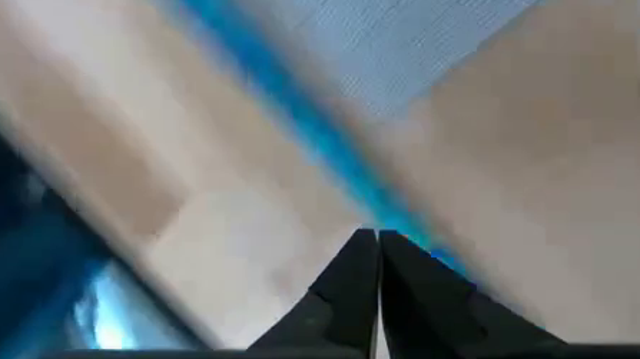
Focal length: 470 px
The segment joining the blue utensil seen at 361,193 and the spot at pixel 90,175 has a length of 4.8in.
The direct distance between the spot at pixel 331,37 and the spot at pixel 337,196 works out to 1.9in.
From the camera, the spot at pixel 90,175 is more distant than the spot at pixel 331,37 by 2.9in.
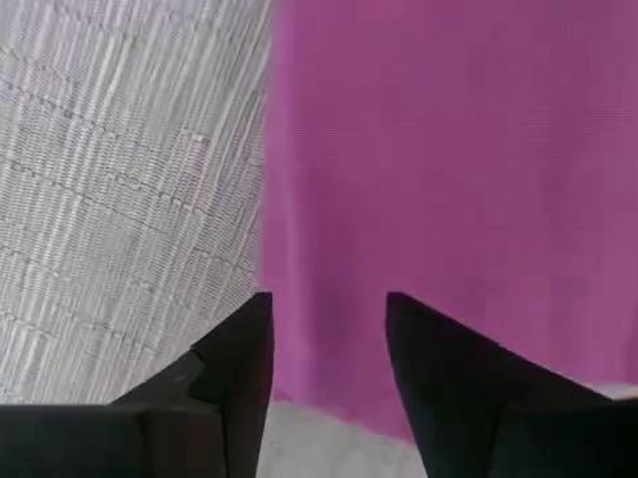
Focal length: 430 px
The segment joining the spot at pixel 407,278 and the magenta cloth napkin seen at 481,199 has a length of 1.3in.
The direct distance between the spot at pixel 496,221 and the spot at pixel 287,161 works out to 2.6in.
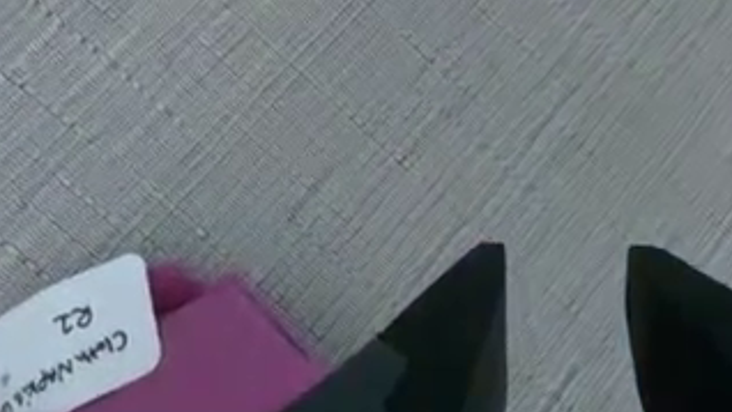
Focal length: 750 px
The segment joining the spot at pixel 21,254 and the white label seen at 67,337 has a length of 1.1in.
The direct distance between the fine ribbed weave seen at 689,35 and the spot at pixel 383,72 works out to 4.2in.
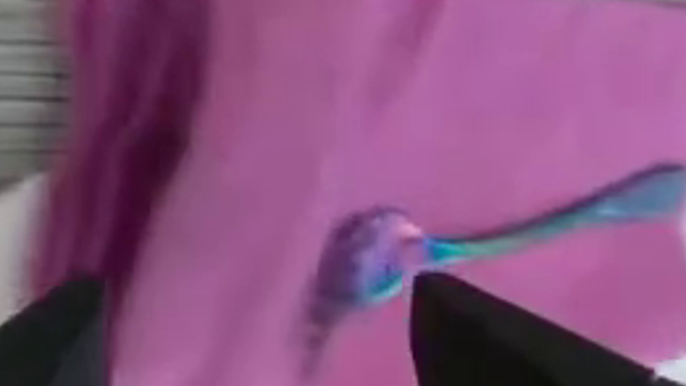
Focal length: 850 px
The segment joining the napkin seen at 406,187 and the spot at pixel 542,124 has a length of 1.9in.
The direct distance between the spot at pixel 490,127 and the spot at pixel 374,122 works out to 1.6in.
